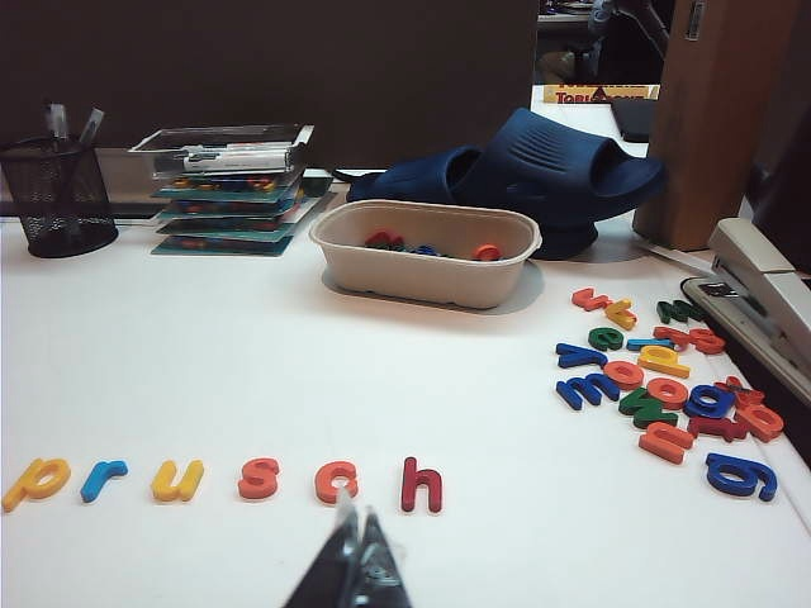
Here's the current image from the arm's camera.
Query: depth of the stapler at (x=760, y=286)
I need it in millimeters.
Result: 392 mm
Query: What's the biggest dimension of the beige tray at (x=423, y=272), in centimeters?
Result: 16.2 cm
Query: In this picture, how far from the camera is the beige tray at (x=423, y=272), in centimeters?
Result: 44.4 cm
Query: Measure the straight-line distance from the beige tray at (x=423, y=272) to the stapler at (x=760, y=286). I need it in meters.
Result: 0.233 m
